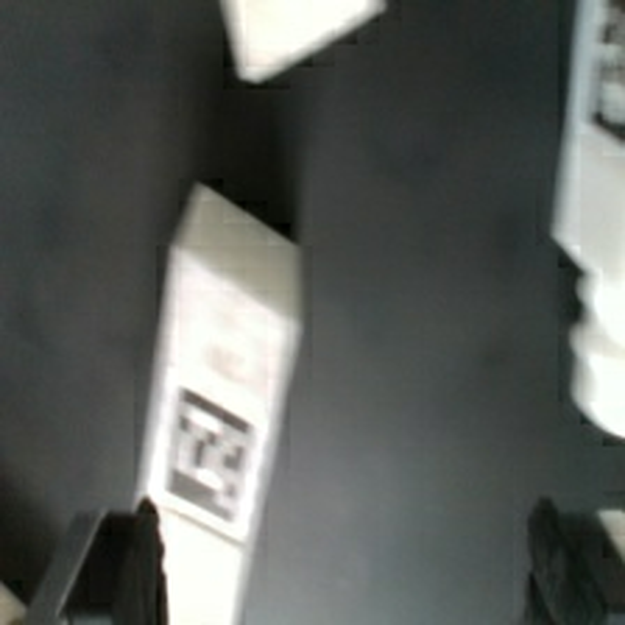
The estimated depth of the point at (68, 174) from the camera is 131 mm.
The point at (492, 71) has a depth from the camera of 128 mm.
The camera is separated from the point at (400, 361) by 148 mm.
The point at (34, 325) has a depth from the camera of 142 mm.
